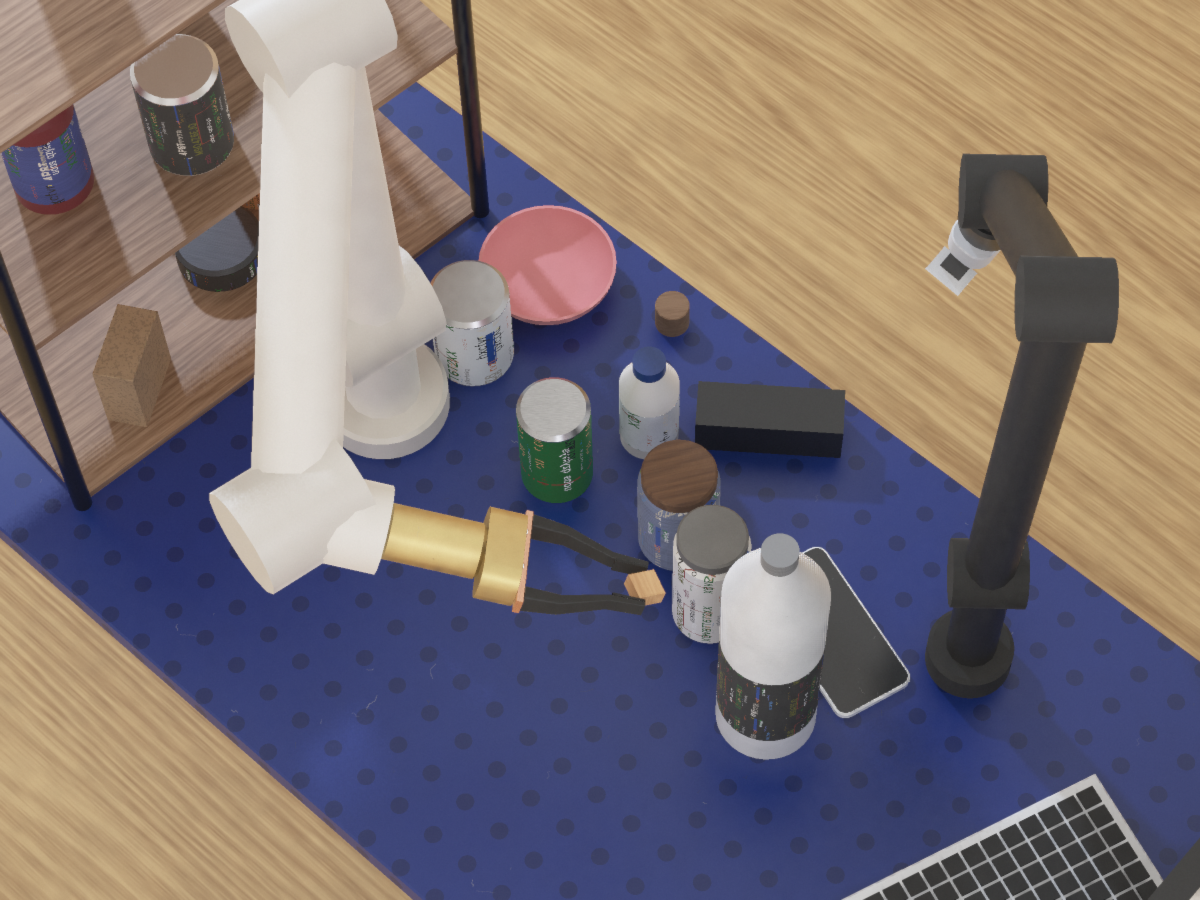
distance camera the block at column 770, row 419
Report lengths in metres. Leave out the unit.

2.54

distance camera the can at column 183, row 106
Report lengths in metres. Leave out the unit.

2.33

distance camera the spot at pixel column 975, row 784
Report lengths in metres. Leave out the unit.

2.42

distance camera the spot at pixel column 161, row 304
Report lengths in metres. Leave out the unit.

2.66

